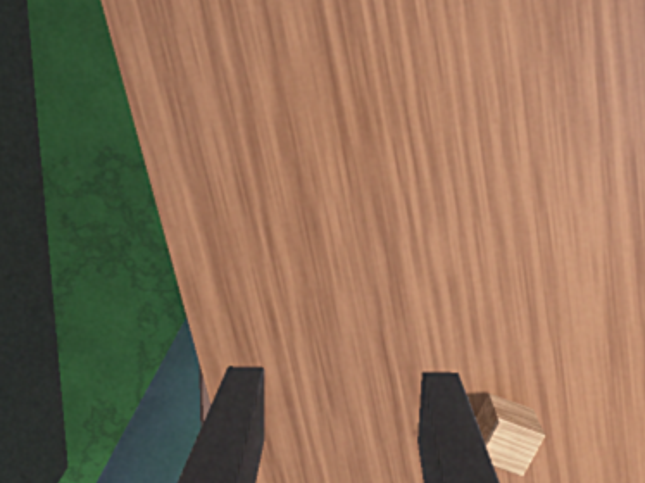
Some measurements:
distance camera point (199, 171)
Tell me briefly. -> The distance from the camera to point (199, 171) is 12.7 inches.
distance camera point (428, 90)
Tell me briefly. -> The distance from the camera to point (428, 90) is 12.1 inches.
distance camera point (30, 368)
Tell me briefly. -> The distance from the camera to point (30, 368) is 38.7 inches.
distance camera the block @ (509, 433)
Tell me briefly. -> The distance from the camera to the block @ (509, 433) is 13.1 inches.
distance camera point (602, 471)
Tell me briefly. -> The distance from the camera to point (602, 471) is 14.4 inches.
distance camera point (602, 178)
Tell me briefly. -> The distance from the camera to point (602, 178) is 12.4 inches.
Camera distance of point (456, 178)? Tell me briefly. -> Along the camera's viewing axis, point (456, 178) is 12.6 inches out.
